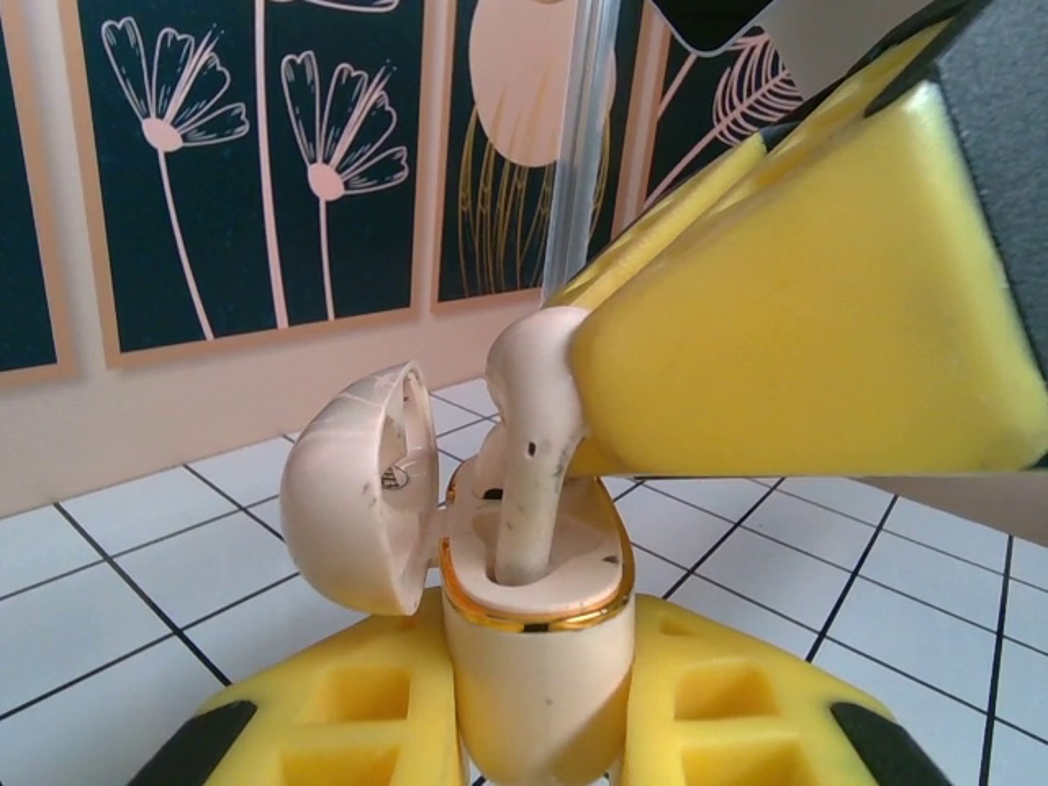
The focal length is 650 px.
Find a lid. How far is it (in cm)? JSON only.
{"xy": [357, 487], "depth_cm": 6.5}
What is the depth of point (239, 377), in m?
0.595
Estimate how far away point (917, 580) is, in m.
0.526
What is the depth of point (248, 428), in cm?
61.6
